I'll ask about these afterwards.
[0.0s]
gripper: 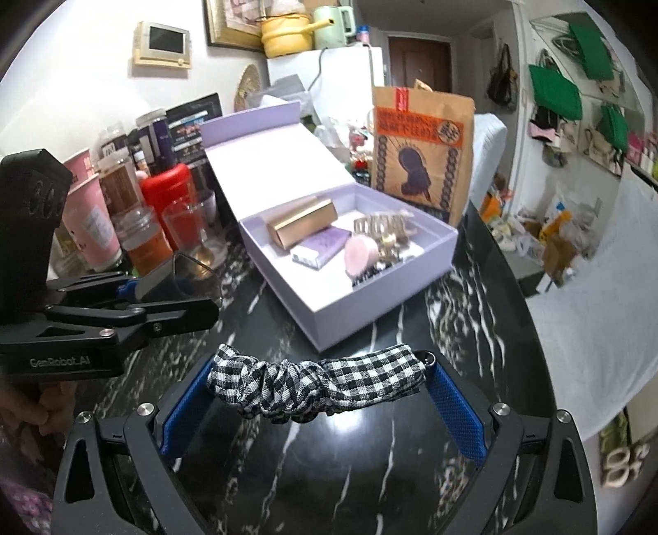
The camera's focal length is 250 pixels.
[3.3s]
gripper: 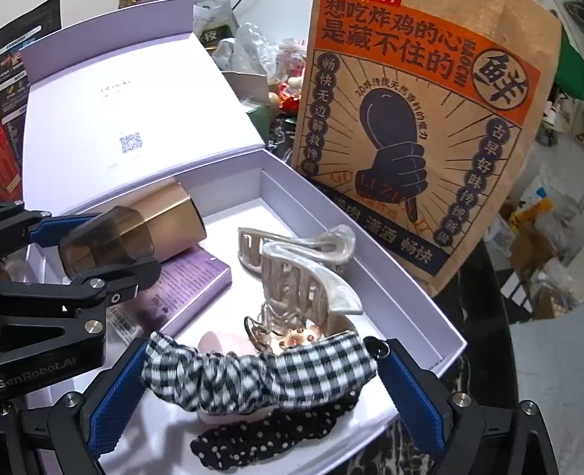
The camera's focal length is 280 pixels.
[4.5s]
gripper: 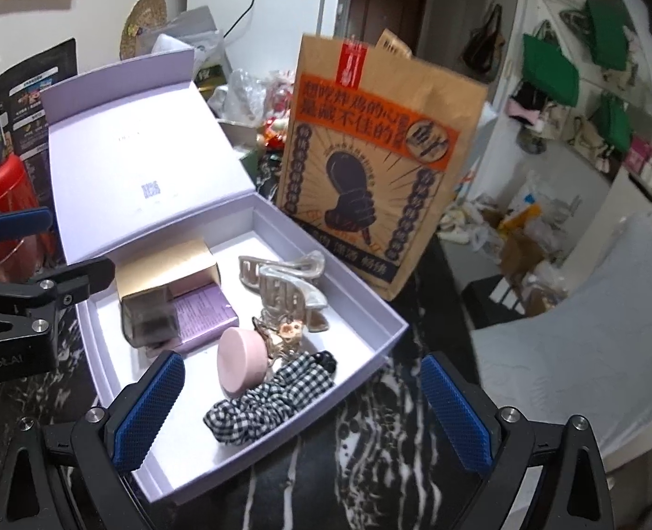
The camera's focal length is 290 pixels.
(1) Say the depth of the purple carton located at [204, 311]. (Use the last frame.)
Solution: ~23.8 centimetres
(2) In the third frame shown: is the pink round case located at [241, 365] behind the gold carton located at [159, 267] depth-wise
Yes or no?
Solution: no
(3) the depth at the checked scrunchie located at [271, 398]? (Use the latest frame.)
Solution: ~16.9 centimetres
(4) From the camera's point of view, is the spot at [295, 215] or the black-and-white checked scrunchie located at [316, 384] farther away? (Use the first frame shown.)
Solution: the spot at [295, 215]
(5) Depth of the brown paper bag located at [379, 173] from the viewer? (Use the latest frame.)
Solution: ~23.2 centimetres
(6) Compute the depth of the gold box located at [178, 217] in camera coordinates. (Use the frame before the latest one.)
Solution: ~17.9 centimetres
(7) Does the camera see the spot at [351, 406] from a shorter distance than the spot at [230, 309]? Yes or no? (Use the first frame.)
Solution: yes
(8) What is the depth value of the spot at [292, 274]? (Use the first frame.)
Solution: ~34.1 centimetres
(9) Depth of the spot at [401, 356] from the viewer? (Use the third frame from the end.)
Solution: ~9.1 centimetres
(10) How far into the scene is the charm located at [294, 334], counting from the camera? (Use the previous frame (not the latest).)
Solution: ~13.2 centimetres
